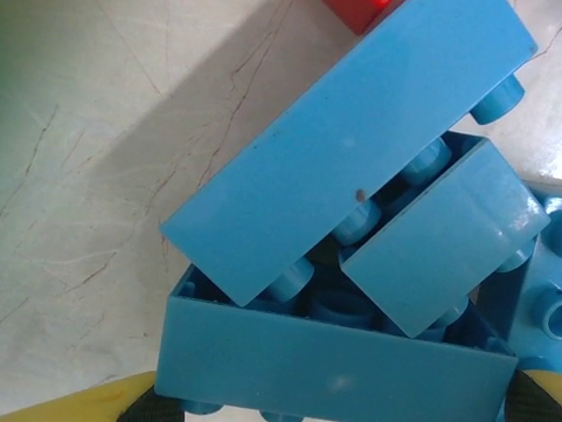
To slide the blue lego seen at 436,62 away from the centre of the photo, which side of it should you push on, right or left?
=> left
Would the centre of the photo get closer to the blue lego seen at 436,62 if the blue lego seen at 436,62 were nudged slightly leftward?
=> yes
